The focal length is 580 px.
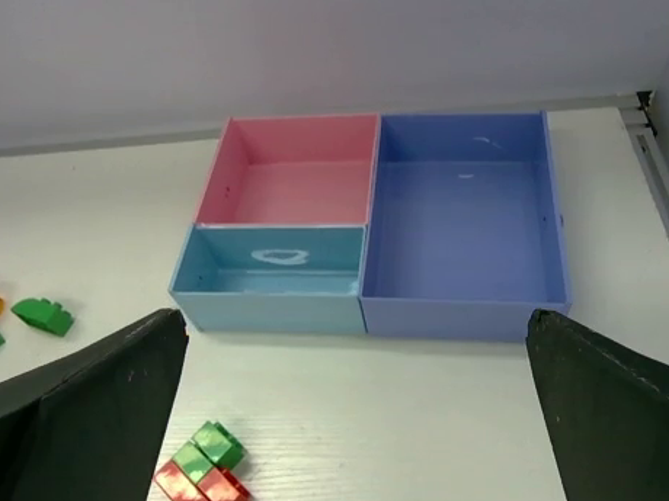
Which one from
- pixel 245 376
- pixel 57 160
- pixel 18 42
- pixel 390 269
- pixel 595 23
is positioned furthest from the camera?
pixel 57 160

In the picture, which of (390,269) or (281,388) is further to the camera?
(390,269)

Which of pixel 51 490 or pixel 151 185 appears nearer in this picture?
pixel 51 490

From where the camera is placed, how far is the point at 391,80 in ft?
2.250

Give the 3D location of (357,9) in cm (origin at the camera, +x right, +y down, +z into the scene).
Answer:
(2.5, -26.0, 61.1)

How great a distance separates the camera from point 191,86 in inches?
27.88

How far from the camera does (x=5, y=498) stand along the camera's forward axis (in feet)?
0.256

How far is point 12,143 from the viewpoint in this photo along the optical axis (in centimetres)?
80.3

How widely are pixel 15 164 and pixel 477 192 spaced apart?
582 mm

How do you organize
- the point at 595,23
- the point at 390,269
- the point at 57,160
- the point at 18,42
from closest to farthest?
the point at 390,269
the point at 595,23
the point at 18,42
the point at 57,160

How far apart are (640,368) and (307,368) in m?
0.433

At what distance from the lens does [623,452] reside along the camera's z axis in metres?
0.094

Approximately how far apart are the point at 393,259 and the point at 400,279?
0.083 feet

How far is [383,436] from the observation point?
0.468 metres

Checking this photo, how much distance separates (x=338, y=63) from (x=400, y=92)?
86mm

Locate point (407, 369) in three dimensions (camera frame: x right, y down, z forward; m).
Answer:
(0.064, 0.103, 0.498)

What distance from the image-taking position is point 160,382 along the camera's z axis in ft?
0.444

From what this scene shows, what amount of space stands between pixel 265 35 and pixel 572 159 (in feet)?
1.204

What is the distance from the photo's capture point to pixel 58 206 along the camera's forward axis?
2.245ft

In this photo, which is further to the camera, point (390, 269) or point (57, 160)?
point (57, 160)

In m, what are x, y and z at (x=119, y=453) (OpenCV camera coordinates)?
(-0.042, 0.040, 0.114)

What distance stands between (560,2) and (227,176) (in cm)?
39.7

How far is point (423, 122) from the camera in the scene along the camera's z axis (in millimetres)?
589
